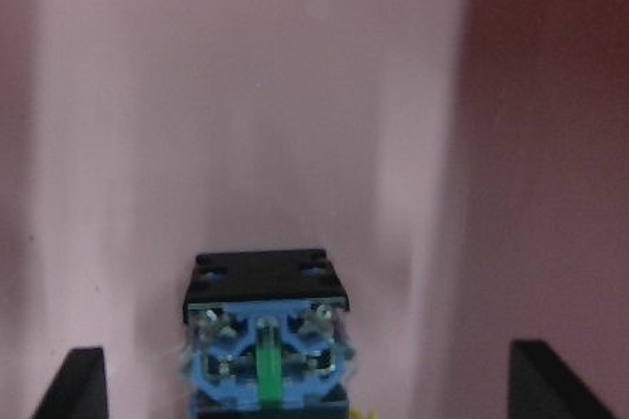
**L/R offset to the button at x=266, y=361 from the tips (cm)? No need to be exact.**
1 cm left

